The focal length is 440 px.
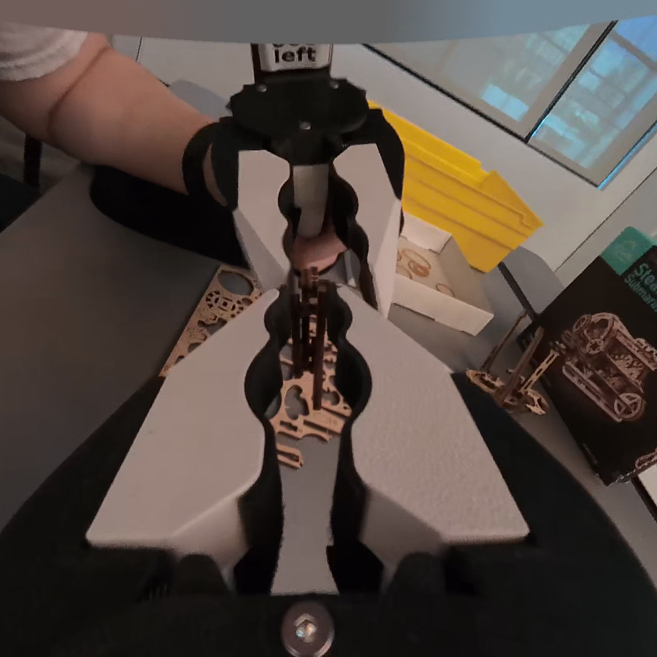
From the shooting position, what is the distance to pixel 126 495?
0.069 metres

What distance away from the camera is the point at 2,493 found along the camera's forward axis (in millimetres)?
181

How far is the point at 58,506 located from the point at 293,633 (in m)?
0.042

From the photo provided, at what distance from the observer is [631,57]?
2.746 m

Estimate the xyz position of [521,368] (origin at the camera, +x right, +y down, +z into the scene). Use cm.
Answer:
(15.9, 3.2, 36.7)

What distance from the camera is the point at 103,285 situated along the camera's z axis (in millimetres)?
293

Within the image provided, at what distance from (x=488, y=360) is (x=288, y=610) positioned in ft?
1.358

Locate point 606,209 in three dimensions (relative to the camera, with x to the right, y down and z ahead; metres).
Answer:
(2.037, -0.880, 3.273)

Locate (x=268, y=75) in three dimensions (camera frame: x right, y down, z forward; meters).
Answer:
(-0.034, -0.141, 0.240)

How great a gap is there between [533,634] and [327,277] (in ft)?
1.250

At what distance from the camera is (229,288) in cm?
35.8

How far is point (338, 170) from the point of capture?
0.687 ft

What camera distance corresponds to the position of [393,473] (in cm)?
7.4

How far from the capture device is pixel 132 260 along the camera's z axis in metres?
0.326

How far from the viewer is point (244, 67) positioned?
253.0 cm
